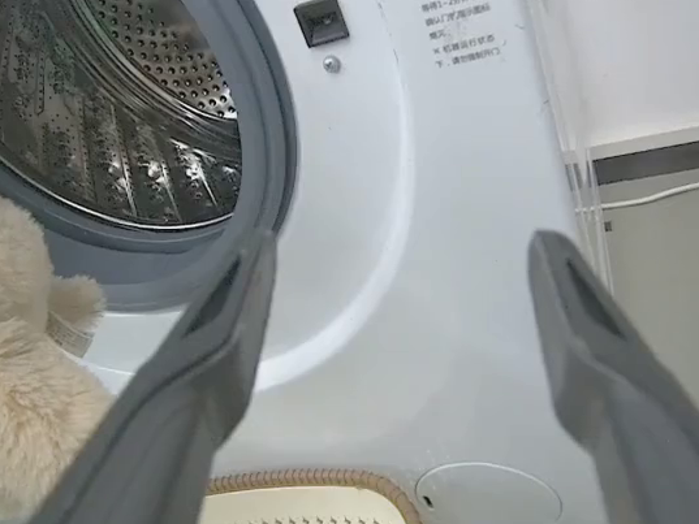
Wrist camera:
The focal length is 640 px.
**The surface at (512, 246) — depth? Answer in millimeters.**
Maybe 341 mm.

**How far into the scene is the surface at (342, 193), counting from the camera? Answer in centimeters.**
Looks like 37.0 cm.

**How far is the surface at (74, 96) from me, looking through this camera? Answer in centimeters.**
Maybe 51.5 cm.

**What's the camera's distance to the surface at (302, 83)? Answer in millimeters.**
The camera is 331 mm from the surface at (302, 83).

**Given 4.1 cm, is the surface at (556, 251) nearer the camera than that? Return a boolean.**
False

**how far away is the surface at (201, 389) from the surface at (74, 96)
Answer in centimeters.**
It's about 50.4 cm.

